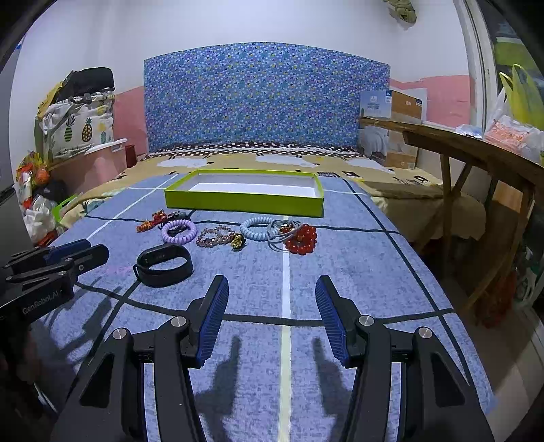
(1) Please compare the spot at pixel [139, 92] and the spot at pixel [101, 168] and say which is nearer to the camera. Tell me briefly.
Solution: The spot at pixel [101, 168], it seems.
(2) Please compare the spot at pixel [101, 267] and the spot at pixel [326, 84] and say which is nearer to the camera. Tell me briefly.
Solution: The spot at pixel [101, 267], it seems.
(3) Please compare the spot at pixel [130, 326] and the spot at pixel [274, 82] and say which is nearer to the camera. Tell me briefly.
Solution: The spot at pixel [130, 326], it seems.
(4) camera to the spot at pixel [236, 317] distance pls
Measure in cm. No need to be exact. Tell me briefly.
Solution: Roughly 16 cm from the viewpoint.
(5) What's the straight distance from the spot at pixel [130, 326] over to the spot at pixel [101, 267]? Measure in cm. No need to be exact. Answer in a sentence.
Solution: I'd say 11 cm.
